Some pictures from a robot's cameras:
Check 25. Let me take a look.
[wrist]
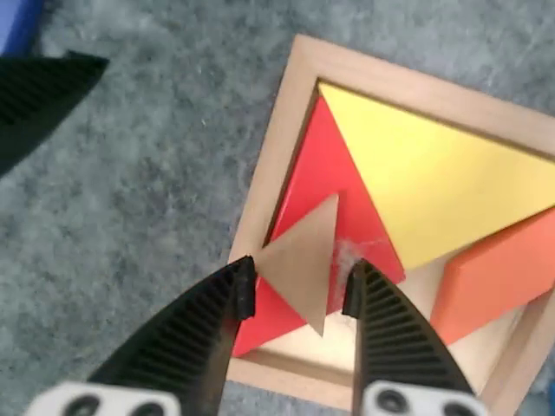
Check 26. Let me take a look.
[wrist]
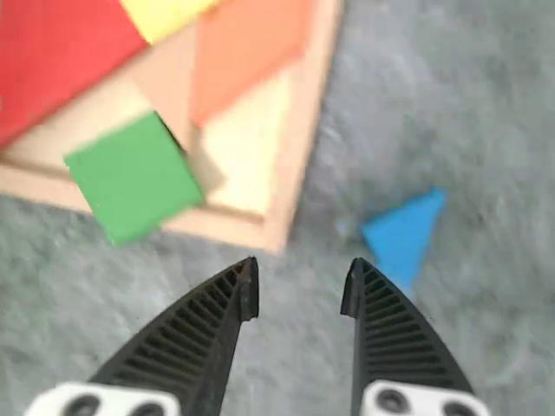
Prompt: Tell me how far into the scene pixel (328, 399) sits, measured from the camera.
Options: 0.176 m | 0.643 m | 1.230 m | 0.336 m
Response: 0.176 m

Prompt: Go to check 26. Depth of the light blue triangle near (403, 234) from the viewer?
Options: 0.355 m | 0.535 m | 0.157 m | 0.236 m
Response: 0.157 m

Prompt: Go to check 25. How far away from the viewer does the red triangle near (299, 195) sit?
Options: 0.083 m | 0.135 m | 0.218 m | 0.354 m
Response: 0.135 m

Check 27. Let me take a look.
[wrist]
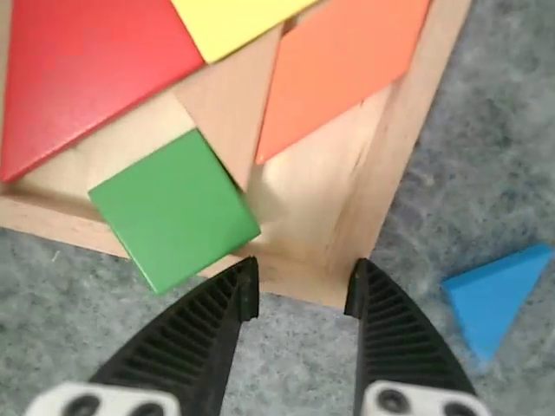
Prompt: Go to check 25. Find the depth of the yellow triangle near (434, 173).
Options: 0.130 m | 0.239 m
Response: 0.130 m

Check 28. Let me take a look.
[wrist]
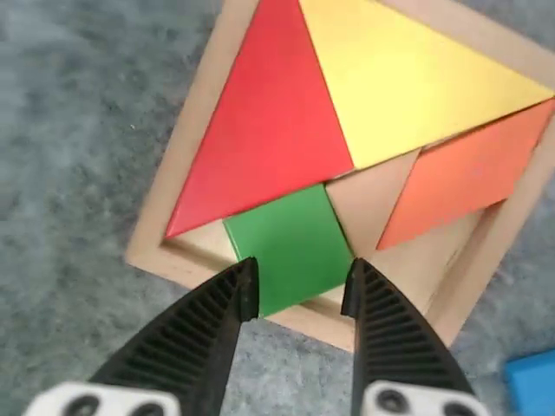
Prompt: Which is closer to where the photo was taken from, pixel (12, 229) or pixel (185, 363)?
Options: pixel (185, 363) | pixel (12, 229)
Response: pixel (185, 363)

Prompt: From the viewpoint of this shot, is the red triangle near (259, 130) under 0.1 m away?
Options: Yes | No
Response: No

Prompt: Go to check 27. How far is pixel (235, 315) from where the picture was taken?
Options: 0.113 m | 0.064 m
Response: 0.113 m

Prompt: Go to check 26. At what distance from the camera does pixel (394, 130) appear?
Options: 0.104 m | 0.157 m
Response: 0.157 m

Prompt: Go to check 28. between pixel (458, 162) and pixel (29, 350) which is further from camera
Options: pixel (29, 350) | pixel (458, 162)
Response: pixel (29, 350)

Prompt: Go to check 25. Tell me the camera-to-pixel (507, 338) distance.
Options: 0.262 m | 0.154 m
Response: 0.154 m

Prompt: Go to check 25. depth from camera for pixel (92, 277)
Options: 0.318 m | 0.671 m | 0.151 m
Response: 0.151 m

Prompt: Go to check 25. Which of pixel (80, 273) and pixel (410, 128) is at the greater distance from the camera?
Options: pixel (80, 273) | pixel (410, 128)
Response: pixel (80, 273)

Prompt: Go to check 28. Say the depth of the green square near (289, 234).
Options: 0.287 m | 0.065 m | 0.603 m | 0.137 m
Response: 0.137 m

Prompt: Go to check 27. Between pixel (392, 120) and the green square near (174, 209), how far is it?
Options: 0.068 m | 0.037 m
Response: 0.068 m

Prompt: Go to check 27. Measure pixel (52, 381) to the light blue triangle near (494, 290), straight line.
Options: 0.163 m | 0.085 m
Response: 0.163 m

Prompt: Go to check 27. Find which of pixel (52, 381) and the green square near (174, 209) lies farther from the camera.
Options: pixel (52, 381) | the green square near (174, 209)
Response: pixel (52, 381)

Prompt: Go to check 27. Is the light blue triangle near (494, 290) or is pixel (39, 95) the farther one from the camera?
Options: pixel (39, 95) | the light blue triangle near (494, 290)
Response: the light blue triangle near (494, 290)

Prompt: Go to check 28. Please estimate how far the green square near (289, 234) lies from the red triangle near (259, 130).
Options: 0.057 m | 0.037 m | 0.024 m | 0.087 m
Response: 0.037 m

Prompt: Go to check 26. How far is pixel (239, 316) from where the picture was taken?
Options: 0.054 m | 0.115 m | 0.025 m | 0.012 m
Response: 0.115 m

